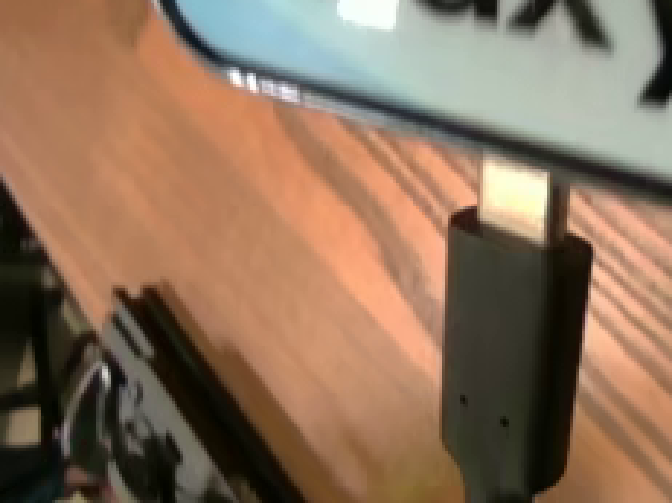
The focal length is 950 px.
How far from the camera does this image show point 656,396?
0.225 m

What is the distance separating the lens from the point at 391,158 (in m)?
0.305

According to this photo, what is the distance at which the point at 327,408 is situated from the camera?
34.1 cm

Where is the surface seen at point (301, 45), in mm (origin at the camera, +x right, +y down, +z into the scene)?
(-2, -14, 64)

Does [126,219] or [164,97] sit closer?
[164,97]

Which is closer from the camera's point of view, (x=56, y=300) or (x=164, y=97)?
(x=164, y=97)

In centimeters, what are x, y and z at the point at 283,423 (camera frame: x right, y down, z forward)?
(-1.8, 6.5, 36.4)

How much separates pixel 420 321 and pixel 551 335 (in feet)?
0.712

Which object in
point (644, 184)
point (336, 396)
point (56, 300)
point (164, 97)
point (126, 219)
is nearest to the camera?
point (644, 184)

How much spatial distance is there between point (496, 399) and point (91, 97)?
0.434m

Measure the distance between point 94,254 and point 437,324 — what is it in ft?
0.838

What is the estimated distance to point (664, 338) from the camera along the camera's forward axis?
0.729ft

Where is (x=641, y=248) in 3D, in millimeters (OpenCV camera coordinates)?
(76, -1, 227)

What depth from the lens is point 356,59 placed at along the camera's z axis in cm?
6.1

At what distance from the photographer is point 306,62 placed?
64 mm

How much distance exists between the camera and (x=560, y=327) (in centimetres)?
8.0

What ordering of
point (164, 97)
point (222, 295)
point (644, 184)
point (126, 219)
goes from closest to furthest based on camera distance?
1. point (644, 184)
2. point (222, 295)
3. point (164, 97)
4. point (126, 219)

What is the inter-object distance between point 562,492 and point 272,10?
0.707ft

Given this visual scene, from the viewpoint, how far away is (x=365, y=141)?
0.315 m

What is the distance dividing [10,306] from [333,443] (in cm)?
232.2

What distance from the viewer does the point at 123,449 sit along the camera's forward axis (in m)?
0.404

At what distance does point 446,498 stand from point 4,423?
8.064 ft
